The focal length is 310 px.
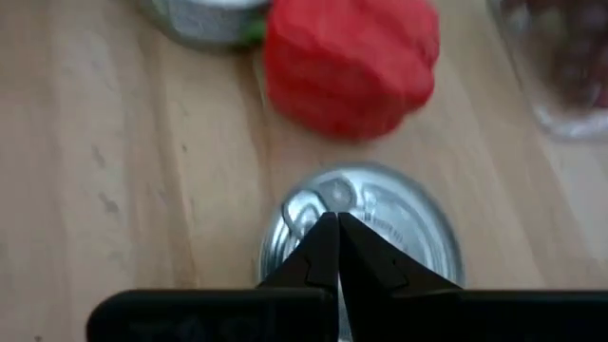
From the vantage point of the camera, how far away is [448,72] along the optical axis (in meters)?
0.216

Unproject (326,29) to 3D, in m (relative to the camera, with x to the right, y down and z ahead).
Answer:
(0.008, -0.056, 0.121)

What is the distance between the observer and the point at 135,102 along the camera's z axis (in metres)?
0.147

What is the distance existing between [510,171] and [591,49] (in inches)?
3.97

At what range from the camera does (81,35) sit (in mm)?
149

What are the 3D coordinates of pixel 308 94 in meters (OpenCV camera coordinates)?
(0.001, -0.036, 0.142)

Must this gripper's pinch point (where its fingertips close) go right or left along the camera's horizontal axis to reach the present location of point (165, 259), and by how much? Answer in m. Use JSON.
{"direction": "left", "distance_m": 0.070}

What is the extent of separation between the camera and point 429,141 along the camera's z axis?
19.1 cm

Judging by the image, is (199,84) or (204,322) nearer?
(204,322)

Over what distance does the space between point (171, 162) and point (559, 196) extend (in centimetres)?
24.7

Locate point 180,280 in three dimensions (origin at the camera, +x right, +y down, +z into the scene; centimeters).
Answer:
(-5.3, 4.6, 12.9)

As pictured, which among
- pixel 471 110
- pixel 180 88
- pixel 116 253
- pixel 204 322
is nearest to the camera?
pixel 204 322

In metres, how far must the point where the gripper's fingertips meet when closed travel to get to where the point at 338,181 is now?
0.027

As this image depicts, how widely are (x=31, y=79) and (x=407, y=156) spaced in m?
0.191

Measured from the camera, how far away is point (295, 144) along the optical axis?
0.164m

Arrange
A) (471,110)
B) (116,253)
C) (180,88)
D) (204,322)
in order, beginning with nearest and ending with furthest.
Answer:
1. (204,322)
2. (116,253)
3. (180,88)
4. (471,110)

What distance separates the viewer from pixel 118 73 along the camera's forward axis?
149 mm

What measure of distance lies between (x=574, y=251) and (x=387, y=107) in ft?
0.565

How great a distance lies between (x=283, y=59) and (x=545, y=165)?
7.96 inches

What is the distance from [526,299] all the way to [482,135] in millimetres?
200

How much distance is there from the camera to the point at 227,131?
0.155 m

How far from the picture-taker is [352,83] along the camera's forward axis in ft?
0.423

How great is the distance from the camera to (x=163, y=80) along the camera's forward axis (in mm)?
154

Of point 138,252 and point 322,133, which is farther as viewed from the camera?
point 322,133

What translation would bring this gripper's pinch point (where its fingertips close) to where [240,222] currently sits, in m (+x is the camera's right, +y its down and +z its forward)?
(-0.041, 0.005, 0.034)

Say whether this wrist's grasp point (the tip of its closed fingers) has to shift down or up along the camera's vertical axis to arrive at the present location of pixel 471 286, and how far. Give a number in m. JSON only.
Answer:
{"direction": "down", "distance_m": 0.044}

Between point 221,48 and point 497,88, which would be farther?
point 497,88
